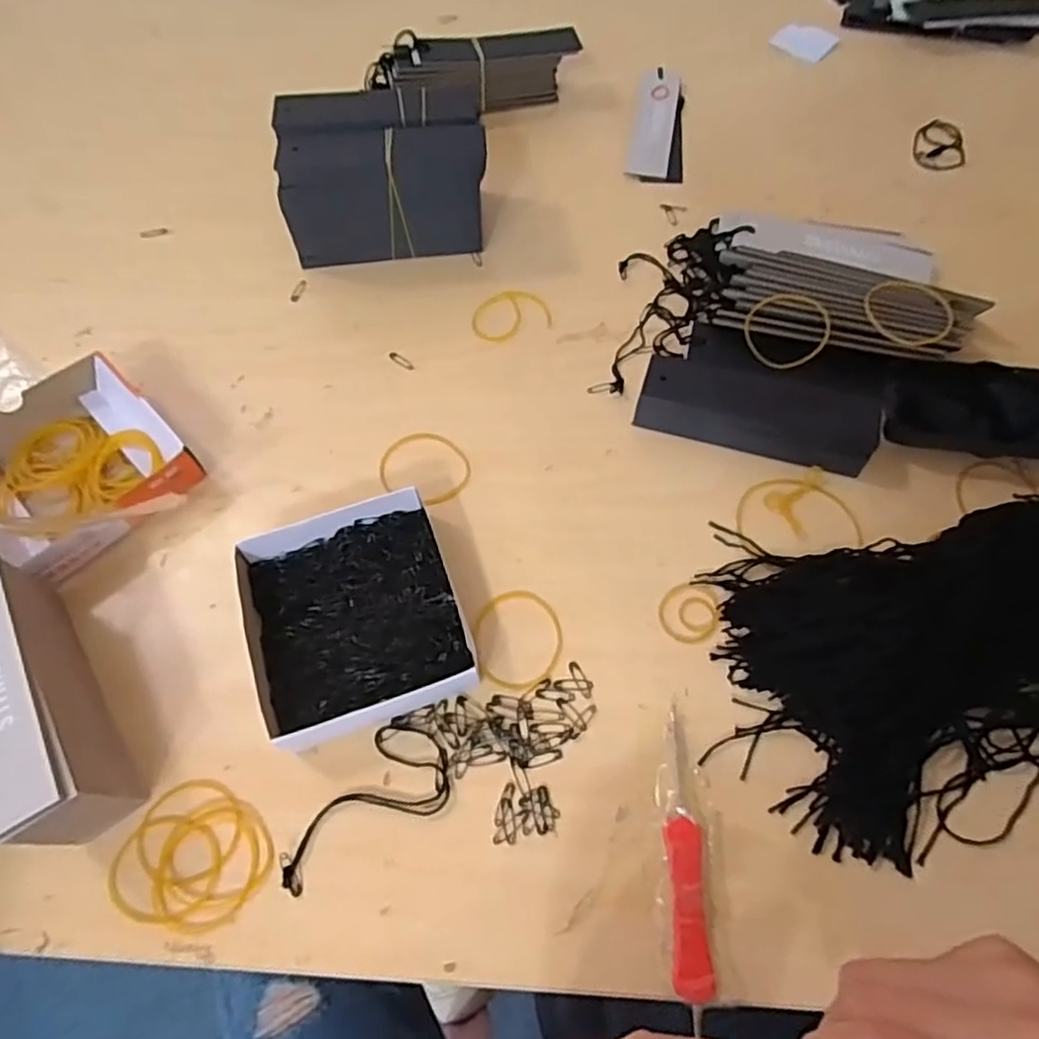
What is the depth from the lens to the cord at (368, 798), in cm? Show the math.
Edges: (422, 723), (295, 897)
Physical span across the line of sight ~ 9.7 cm
Apparent span = sqrt((422 - 295)**2 + (897 - 723)**2) = 215 px
Focal length ~ 670 px
Depth = focal length * physical span / apparent span = 670 * 9.7 / 215 = 30.2 cm
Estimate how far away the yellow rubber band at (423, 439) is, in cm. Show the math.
Edges: (378, 469), (471, 469)
Physical span across the line of sight ~ 5.3 cm
Apparent span = 471 - 378 = 93 px
Depth = focal length * physical span / apparent span = 670 * 5.3 / 93 = 38.2 cm
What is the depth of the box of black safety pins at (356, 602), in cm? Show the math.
Edges: (248, 653), (453, 586)
Physical span across the line of sight ~ 10.7 cm
Apparent span = sqrt((453 - 248)**2 + (653 - 586)**2) = 216 px
Depth = focal length * physical span / apparent span = 670 * 10.7 / 216 = 33.2 cm
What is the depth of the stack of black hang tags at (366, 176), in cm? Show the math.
Edges: (274, 168), (486, 168)
Physical span across the line of sight ~ 14.1 cm
Apparent span = 486 - 274 = 212 px
Depth = focal length * physical span / apparent span = 670 * 14.1 / 212 = 44.6 cm
